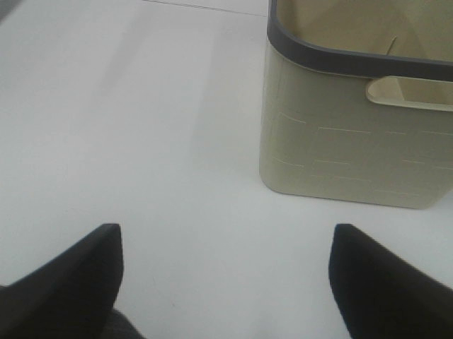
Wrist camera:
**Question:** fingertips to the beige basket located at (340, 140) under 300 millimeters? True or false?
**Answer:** True

